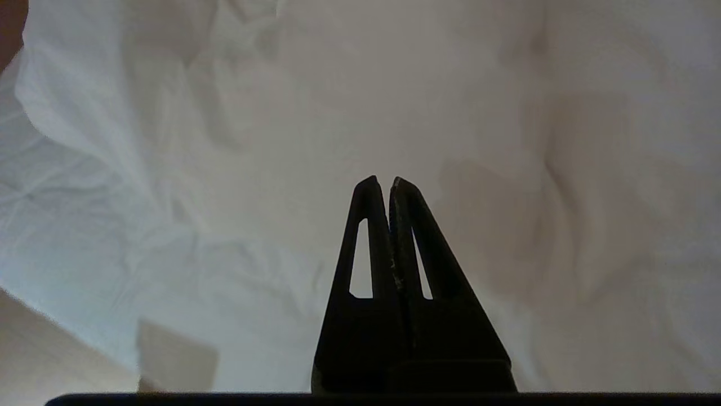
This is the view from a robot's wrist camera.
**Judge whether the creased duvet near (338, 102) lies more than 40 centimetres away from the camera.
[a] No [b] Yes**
a

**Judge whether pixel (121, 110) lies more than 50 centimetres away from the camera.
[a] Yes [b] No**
b

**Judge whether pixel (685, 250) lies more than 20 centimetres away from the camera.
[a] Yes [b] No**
a

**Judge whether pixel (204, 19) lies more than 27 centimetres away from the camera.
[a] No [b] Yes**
b

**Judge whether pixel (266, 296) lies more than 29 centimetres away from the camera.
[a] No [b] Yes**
b

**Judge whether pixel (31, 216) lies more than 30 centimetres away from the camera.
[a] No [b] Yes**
b

